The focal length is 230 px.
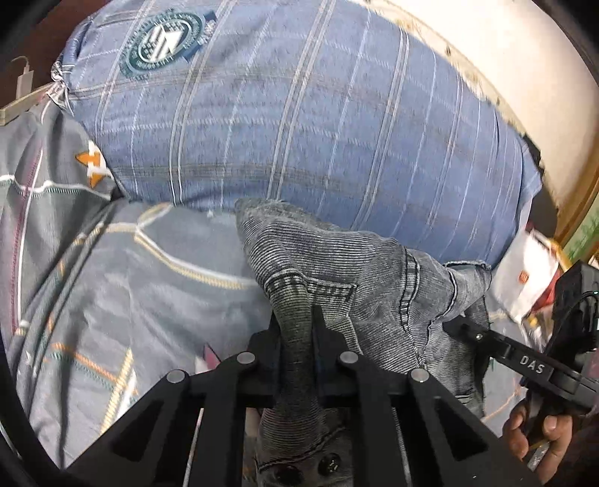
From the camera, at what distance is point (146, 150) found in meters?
0.271

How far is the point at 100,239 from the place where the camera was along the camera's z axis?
0.230 m

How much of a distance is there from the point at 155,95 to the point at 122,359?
34.7 cm

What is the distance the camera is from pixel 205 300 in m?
0.214

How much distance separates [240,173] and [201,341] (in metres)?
0.239

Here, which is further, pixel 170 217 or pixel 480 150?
pixel 480 150

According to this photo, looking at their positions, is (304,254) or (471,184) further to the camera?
(471,184)

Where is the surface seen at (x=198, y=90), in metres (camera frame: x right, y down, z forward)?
(-0.143, -0.233, 0.249)

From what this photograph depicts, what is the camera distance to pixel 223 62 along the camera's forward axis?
238mm

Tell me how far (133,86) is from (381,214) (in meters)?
0.479

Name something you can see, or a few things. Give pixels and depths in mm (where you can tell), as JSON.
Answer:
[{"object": "grey patterned bedsheet", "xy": [130, 281], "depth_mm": 200}, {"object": "white packet", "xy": [524, 277]}, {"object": "large blue plaid pillow", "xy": [299, 104], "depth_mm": 287}]

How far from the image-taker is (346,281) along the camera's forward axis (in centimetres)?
12.4

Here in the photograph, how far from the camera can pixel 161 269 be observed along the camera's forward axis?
0.735 feet

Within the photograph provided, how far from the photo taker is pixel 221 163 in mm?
307

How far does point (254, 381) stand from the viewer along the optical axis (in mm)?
69

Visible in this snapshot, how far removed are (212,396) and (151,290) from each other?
19.3cm

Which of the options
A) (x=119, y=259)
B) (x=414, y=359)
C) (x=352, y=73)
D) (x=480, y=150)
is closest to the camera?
(x=414, y=359)

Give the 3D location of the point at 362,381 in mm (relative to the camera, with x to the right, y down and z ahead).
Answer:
(21, 41, 63)
